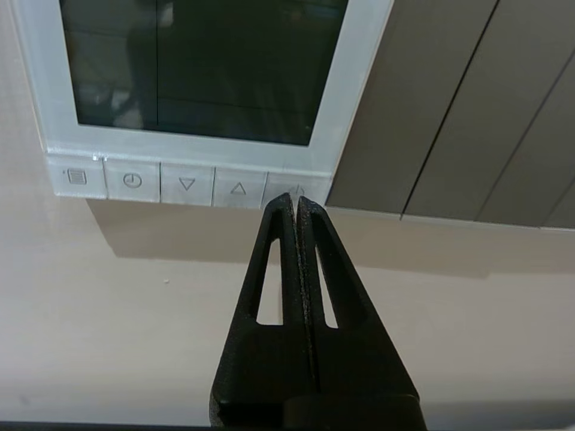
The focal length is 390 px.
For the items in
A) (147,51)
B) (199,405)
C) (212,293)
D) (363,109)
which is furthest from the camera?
(199,405)

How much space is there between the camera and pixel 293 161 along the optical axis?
11.9 centimetres

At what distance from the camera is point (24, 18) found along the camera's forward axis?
8.5 cm

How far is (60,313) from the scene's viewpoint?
0.575 ft

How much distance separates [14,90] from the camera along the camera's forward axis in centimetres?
10.9

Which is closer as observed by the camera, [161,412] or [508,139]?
[508,139]

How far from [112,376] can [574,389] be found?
31.9 cm

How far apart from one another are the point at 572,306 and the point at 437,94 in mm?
177

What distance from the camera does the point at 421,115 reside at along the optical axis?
0.12 m

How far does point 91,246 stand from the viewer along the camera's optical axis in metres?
0.15

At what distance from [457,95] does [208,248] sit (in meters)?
0.10

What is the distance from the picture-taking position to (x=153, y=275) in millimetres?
166

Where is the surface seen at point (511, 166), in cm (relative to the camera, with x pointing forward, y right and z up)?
(13.5, 7.5, 1.6)

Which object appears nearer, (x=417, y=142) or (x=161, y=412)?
(x=417, y=142)

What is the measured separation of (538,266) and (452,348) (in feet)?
0.24

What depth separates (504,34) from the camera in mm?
108

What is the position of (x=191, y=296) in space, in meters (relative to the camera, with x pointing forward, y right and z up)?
(0.178, -0.045, -0.038)

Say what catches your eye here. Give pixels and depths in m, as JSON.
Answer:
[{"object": "dark screen", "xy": [202, 66], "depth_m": 0.099}, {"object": "power key", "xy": [299, 187], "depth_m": 0.125}]
